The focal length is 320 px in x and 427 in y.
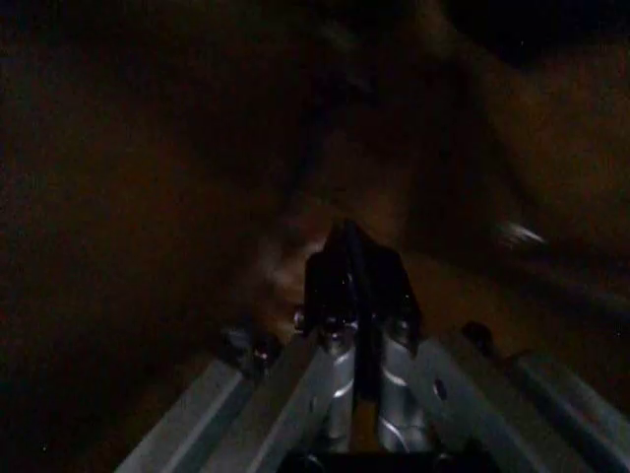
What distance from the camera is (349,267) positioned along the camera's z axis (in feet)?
0.380
